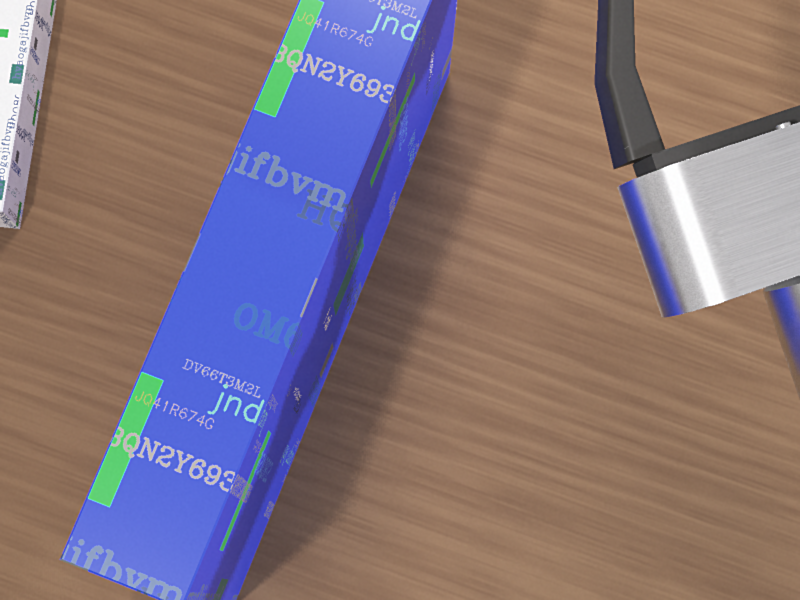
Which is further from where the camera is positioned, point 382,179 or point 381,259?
point 381,259

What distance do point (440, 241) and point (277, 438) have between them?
179 mm

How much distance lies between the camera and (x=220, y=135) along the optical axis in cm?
84.0

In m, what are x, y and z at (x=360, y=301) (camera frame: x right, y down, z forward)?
(-0.021, 0.001, 0.823)

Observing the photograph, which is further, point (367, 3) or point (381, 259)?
point (381, 259)

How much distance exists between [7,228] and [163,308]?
0.313ft

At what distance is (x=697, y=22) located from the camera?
0.854 metres

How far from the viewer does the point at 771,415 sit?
813 mm

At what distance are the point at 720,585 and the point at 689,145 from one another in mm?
353

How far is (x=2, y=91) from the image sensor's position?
2.636ft

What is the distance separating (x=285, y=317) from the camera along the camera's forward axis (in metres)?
0.620

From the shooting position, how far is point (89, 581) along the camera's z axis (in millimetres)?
794

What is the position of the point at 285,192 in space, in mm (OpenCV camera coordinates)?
(-47, -44, 630)

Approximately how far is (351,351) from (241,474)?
0.205 m

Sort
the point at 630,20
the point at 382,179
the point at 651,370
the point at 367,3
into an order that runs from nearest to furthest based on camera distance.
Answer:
1. the point at 630,20
2. the point at 367,3
3. the point at 382,179
4. the point at 651,370

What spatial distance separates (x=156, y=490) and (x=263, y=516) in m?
0.167

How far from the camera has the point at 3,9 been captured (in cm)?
81.2

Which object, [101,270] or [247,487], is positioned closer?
[247,487]

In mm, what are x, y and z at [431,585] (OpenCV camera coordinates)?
(16, 147, 795)

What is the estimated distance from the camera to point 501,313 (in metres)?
0.822

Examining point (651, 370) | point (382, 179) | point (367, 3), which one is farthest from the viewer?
point (651, 370)

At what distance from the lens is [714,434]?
81.0 cm

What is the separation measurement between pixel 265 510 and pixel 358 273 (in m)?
0.126
